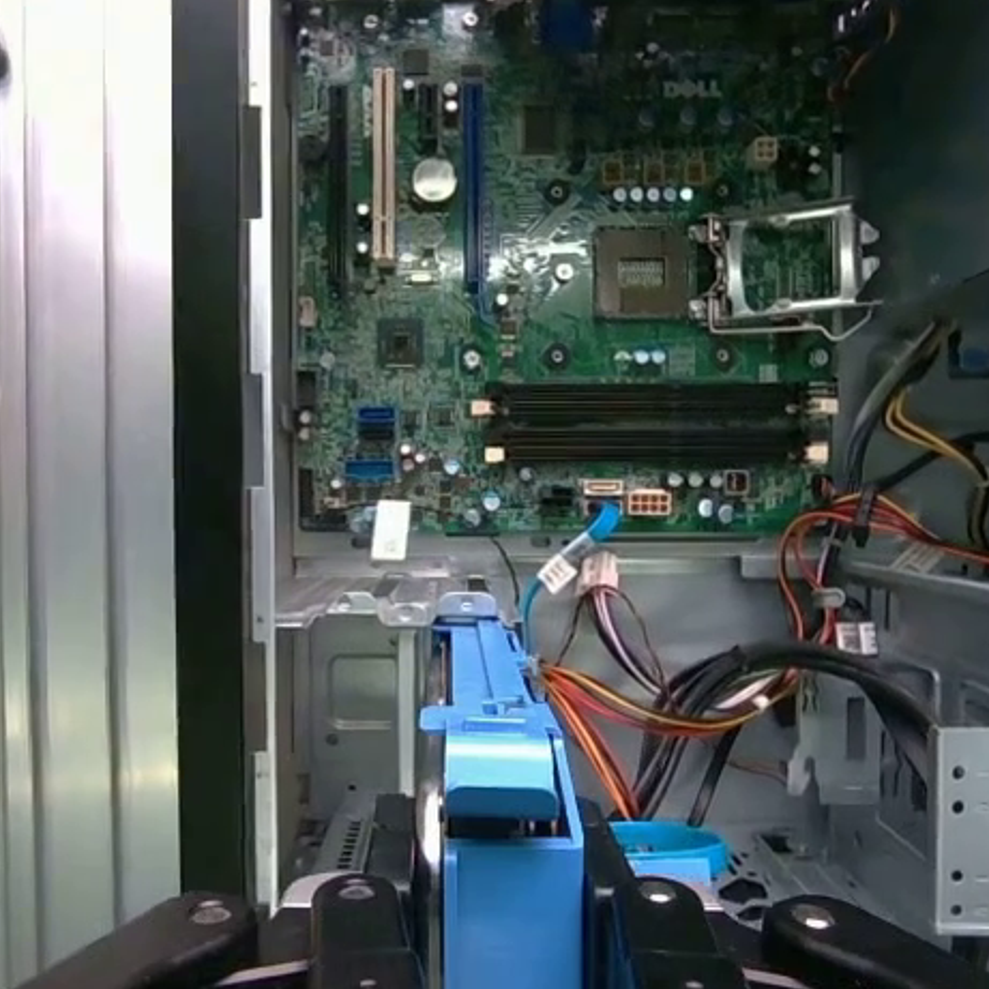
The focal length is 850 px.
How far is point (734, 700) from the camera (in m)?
0.344
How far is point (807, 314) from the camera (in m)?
0.371
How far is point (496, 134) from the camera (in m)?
0.385
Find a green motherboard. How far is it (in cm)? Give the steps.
Pixel: (507, 367)
Edge pixels: (563, 527), (568, 51)
Span in the image = √((568 − 563)² + (527 − 51)²) = 476 px
Real span ≈ 21.6 cm
Distance = focal length × real span / span in the image = 850 × 21.6 / 476 = 38.6 cm
